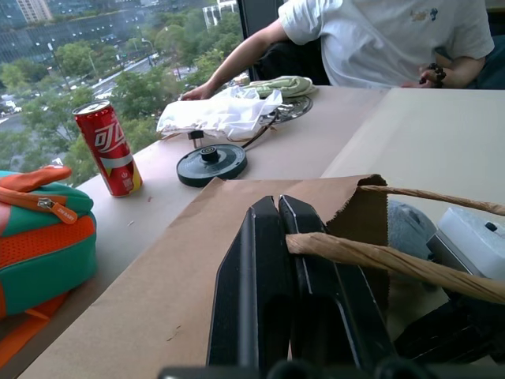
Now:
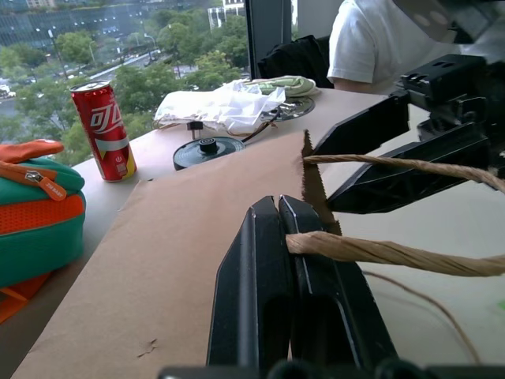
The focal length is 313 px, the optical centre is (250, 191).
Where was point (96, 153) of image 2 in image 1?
[103, 171]
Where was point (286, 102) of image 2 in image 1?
[283, 103]
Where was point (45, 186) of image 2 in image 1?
[57, 211]
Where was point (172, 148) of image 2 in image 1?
[175, 158]
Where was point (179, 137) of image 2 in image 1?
[181, 147]
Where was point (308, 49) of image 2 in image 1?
[303, 45]
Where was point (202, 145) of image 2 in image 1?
[203, 155]
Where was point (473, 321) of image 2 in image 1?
hidden
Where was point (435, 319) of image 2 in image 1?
hidden
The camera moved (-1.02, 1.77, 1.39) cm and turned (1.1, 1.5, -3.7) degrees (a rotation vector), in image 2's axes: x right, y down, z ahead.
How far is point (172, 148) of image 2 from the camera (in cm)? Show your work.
In image 1: (175, 158)
Lens distortion: small
Corrected for the turn = (175, 158) rotated by (-1.1, -1.5, 3.7) degrees = (169, 159)
Parallax in y = 159 - 148 = 11 px
Pixels from centre = 159 - 191 = -32 px
Depth = (focal length * move down - pixels from centre * move ahead) / parallax = (313 * 1.77 - (-32) * 1.39) / 11 = (554.01 - (-44.48)) / 11 = 598.49 / 11 = 54.4 cm
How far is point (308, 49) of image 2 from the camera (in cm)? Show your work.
In image 1: (303, 45)
Lens distortion: small
Corrected for the turn = (303, 45) rotated by (-1.1, -1.5, 3.7) degrees = (303, 56)
Parallax in y = 56 - 49 = 7 px, too small to triangulate
Depth by eye: about 102.4 cm
